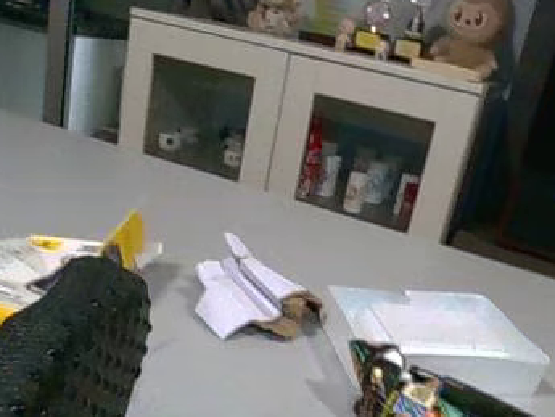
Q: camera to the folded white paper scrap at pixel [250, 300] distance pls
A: About 48.4cm
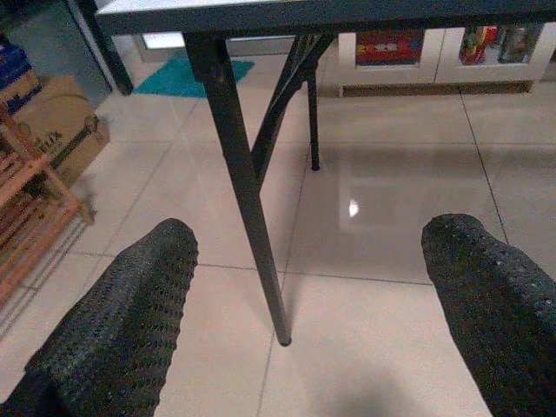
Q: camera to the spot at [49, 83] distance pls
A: About 115.7cm
